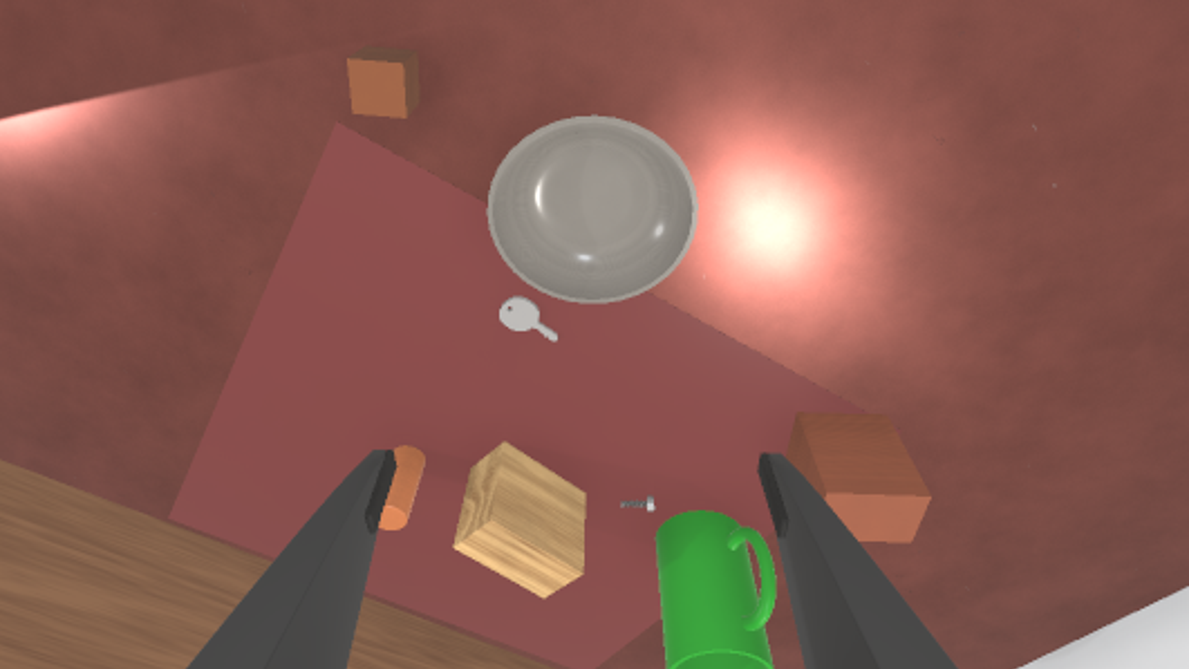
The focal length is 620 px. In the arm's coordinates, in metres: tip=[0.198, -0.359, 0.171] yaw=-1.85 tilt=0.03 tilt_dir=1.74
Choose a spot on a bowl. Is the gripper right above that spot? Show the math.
Bowl: pixel (592, 209)
Spot straight below the gripper: (589, 127)
Error right in the picture ≈ 0.001 m
Error up in the picture ≈ -0.055 m
Picture right, in the arm's axes = (cos(yaw), sin(yaw)) = (cos(-1.85), sin(-1.85)) = (-0.276, -0.961)
Picture up, in the arm's axes = (-sin(yaw), cos(yaw)) = (0.961, -0.276)
Move = error right × picture right + error up × picture up = 0.001 × (-0.276, -0.961) + (-0.055) × (0.961, -0.276) = (-0.053, 0.014) m
New position = tip + move = (0.198, -0.359) + (-0.053, 0.014) = (0.145, -0.345) m
Distance to move = √((-0.053)² + 0.014²) = 0.055 m
Lined up (within 0.02 m)? 0.055 ≥ 0.02, so no
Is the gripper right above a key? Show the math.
Key: pixel (522, 316)
Spot straight below the gripper: (589, 127)
Error right in the picture ≈ -0.045 m
Error up in the picture ≈ -0.136 m
Picture right, in the arm's axes = (cos(yaw), sin(yaw)) = (cos(-1.85), sin(-1.85)) = (-0.276, -0.961)
Picture up, in the arm's axes = (-sin(yaw), cos(yaw)) = (0.961, -0.276)
Move = error right × picture right + error up × picture up = -0.045 × (-0.276, -0.961) + (-0.136) × (0.961, -0.276) = (-0.118, 0.081) m
New position = tip + move = (0.198, -0.359) + (-0.118, 0.081) = (0.080, -0.278) m
Distance to move = √((-0.118)² + 0.081²) = 0.143 m
Lined up (within 0.02 m)? 0.143 ≥ 0.02, so no
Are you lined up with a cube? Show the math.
Cube: pixel (384, 81)
Spot straight below the gripper: (589, 127)
Error right in the picture ≈ -0.104 m
Error up in the picture ≈ 0.028 m
Picture right, in the arm's axes = (cos(yaw), sin(yaw)) = (cos(-1.85), sin(-1.85)) = (-0.276, -0.961)
Picture up, in the arm's axes = (-sin(yaw), cos(yaw)) = (0.961, -0.276)
Move = error right × picture right + error up × picture up = -0.104 × (-0.276, -0.961) + 0.028 × (0.961, -0.276) = (0.056, 0.092) m
New position = tip + move = (0.198, -0.359) + (0.056, 0.092) = (0.254, -0.267) m
Distance to move = √(0.056² + 0.092²) = 0.108 m
Lined up (within 0.02 m)? 0.108 ≥ 0.02, so no
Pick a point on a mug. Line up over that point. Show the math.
Mug: pixel (715, 609)
Spot straight below the gripper: (589, 127)
Error right in the picture ≈ 0.091 m
Error up in the picture ≈ -0.334 m
Picture right, in the arm's axes = (cos(yaw), sin(yaw)) = (cos(-1.85), sin(-1.85)) = (-0.276, -0.961)
Picture up, in the arm's axes = (-sin(yaw), cos(yaw)) = (0.961, -0.276)
Move = error right × picture right + error up × picture up = 0.091 × (-0.276, -0.961) + (-0.334) × (0.961, -0.276) = (-0.346, 0.005) m
New position = tip + move = (0.198, -0.359) + (-0.346, 0.005) = (-0.148, -0.354) m
Distance to move = √((-0.346)² + 0.005²) = 0.346 m
Lined up to begin with (within 0.02 m)? 0.346 ≥ 0.02, so no
